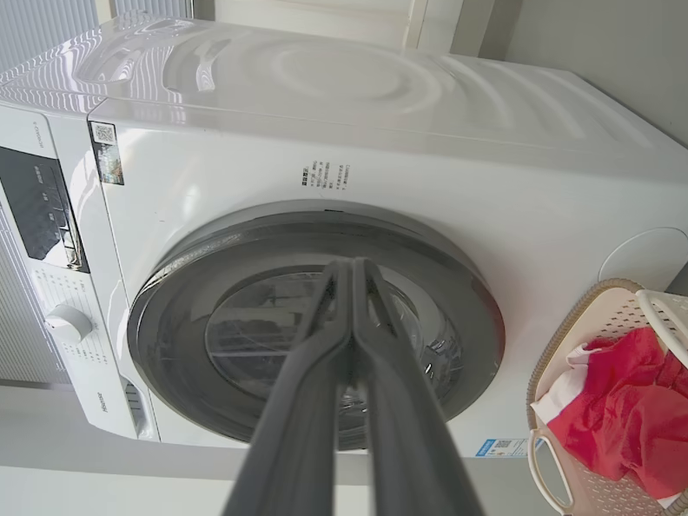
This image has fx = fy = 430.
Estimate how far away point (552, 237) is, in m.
0.472
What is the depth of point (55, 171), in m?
0.443
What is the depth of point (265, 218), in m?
0.427
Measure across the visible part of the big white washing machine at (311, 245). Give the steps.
True size ≈ 77.9 cm
Edges: (7, 212), (665, 285)
Apparent size = √((665 − 7)² + (285 − 212)²) = 662 px
